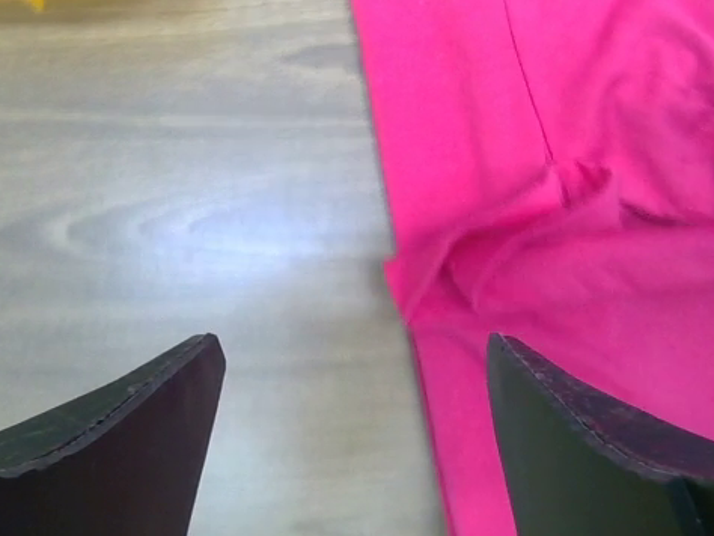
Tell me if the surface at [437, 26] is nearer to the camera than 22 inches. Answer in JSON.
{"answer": true}
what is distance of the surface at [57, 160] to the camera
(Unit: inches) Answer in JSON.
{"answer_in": 10.8}
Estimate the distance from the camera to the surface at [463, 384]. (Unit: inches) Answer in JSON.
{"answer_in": 10.5}
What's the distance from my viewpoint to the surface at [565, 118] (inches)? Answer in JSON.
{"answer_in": 10.3}
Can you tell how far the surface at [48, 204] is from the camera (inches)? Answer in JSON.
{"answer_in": 10.8}
